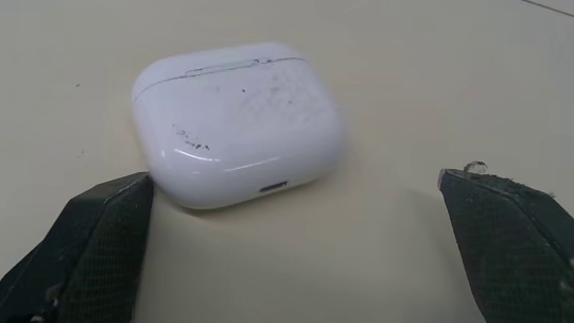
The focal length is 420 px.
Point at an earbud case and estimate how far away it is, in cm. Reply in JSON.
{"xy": [238, 123], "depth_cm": 9.8}
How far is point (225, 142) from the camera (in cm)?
9.5
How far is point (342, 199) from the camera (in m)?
0.11
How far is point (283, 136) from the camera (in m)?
0.10
